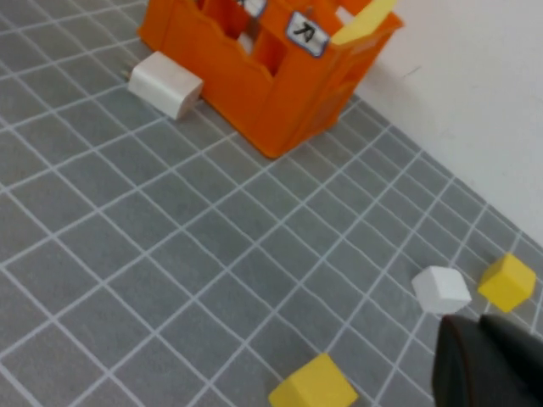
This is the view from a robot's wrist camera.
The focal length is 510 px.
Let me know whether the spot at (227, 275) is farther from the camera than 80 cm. no
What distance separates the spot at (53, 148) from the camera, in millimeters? Estimated at 393 mm.
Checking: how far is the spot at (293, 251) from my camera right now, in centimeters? About 42.7 cm from the camera.
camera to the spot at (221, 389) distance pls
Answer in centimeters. About 32.5 cm.
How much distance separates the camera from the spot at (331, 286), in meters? Depth: 0.419 m.
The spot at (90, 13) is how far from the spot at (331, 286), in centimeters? ~36.0 cm
